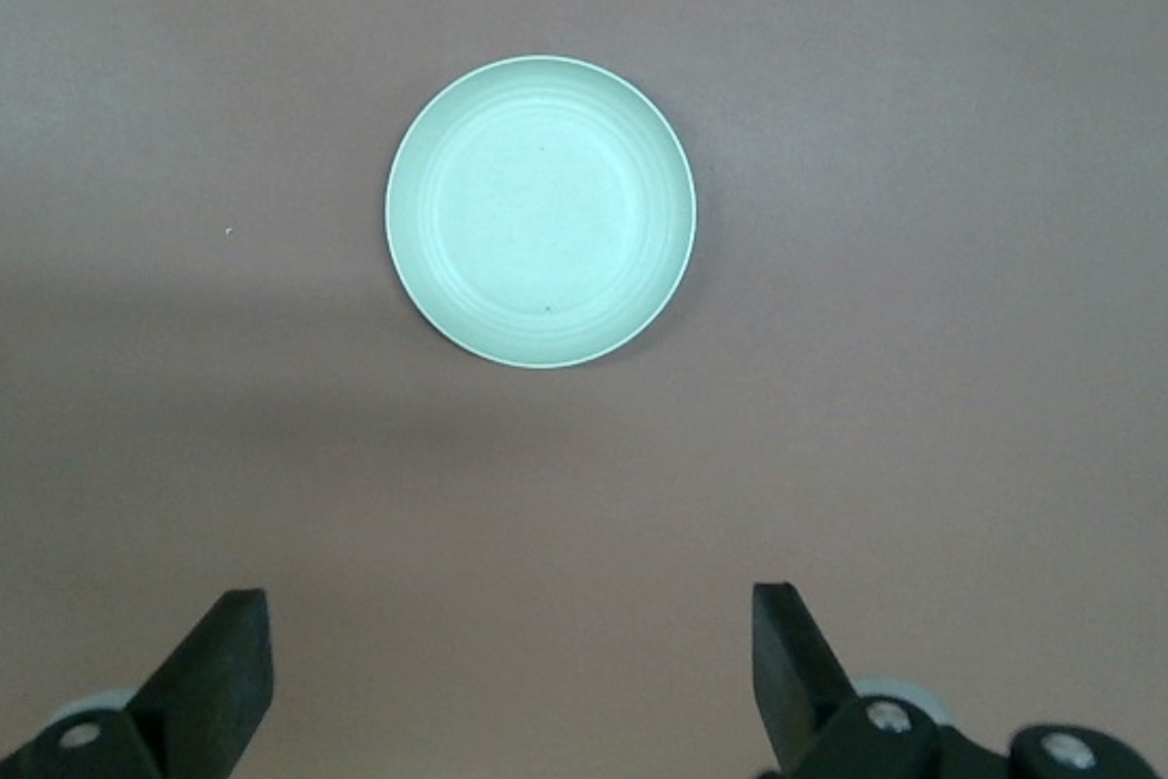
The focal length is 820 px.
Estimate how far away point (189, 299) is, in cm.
63.0
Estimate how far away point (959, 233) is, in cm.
61.5
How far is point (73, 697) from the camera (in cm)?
66.9
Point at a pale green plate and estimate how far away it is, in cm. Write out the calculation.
Position in the image: (540, 193)
Edges: (386, 212), (695, 212)
Size in pixels = 695 - 386 = 309 px
Actual size ≈ 22.6 cm
Distance from the camera = focal length * actual size / size in pixels = 820 * 22.6 / 309 = 60.0 cm
